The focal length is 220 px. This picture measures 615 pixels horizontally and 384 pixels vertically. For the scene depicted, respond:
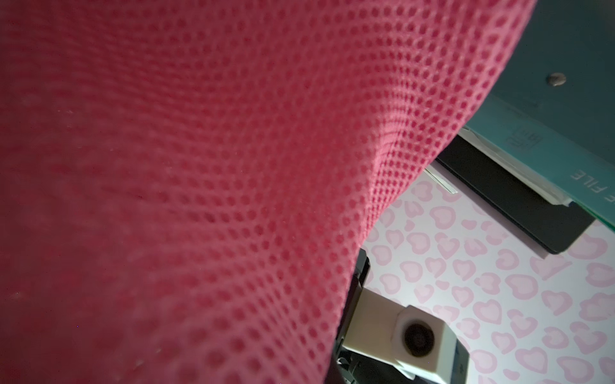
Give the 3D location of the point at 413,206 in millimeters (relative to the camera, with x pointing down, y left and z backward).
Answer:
(48, -384, -728)

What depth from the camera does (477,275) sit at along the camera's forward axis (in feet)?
2.177

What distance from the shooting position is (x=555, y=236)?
18.9 cm

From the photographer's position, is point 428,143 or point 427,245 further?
point 427,245

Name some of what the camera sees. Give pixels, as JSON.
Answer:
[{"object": "laundry bag", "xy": [200, 166]}]

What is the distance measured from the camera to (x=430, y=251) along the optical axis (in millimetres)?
714

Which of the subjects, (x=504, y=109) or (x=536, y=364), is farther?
(x=536, y=364)

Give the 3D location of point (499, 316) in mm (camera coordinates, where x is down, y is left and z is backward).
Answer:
(353, -601, -646)

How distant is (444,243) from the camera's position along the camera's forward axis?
697 mm

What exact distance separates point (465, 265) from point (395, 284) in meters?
0.222

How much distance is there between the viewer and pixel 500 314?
2.117 feet

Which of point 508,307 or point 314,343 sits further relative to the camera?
point 508,307

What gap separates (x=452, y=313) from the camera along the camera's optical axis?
2.285 ft

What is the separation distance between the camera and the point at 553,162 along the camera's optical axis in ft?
0.411

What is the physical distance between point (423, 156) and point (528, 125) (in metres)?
0.093

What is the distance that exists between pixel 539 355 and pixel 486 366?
136 mm

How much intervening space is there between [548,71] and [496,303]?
0.783 m

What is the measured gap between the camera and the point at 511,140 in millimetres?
134
